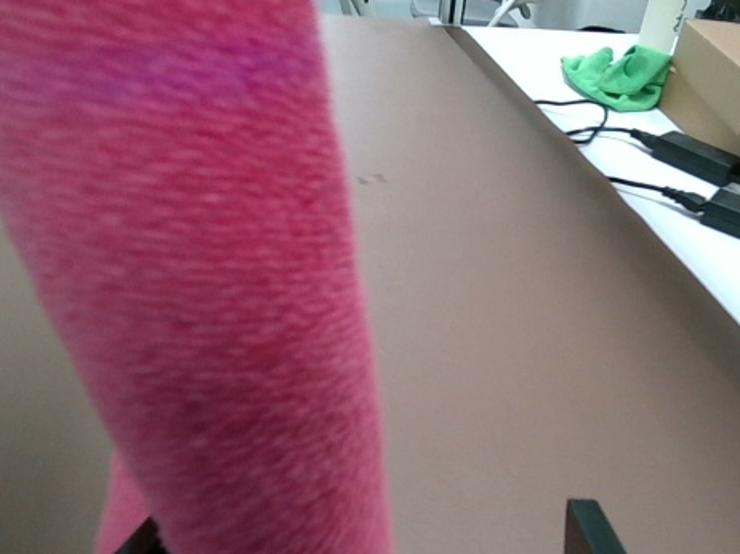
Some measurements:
Need the farther of point 684,338 and point 615,133 from the camera.

point 615,133

Point 694,231 — depth in inches?

24.9 inches

which one closer to camera, point 297,461 or point 36,61?

point 36,61

Determine the additional camera distance of point 671,124 over point 215,458. (in inches)

30.4 inches

